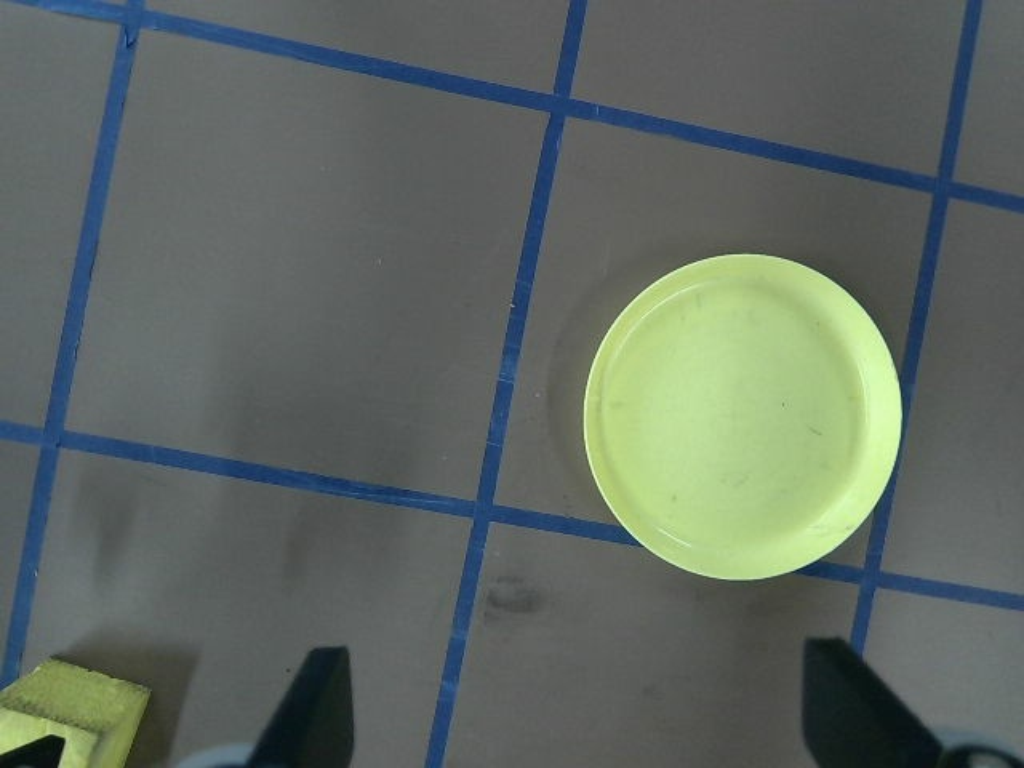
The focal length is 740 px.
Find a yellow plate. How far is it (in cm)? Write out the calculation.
Pixel: (741, 408)
Edge pixels: (743, 255), (743, 578)
Size in pixels = 578 - 255 = 323 px
True size ~ 18.4 cm
Distance = focal length * true size / size in pixels = 740 * 18.4 / 323 = 42.2 cm
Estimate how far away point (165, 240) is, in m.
0.41
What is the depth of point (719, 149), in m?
0.43
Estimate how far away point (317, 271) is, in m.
0.42
